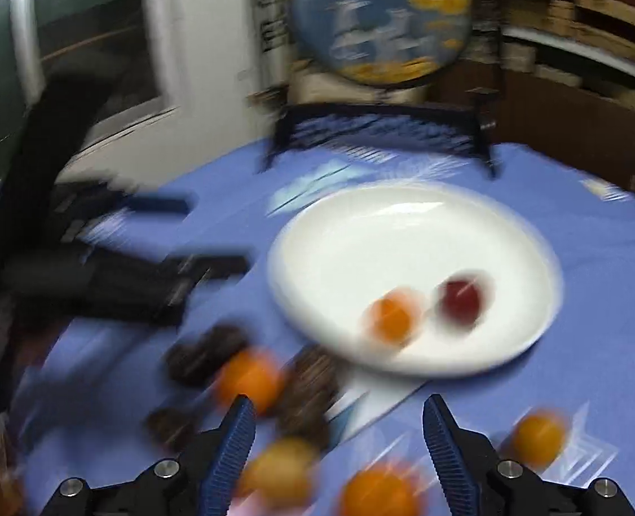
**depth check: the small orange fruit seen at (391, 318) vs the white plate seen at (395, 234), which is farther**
The white plate

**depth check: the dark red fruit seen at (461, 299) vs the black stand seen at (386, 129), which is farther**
The black stand

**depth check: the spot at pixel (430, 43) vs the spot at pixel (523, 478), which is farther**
The spot at pixel (430, 43)

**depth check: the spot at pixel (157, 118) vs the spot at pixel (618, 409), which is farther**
The spot at pixel (157, 118)

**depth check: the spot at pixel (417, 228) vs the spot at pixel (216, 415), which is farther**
The spot at pixel (417, 228)

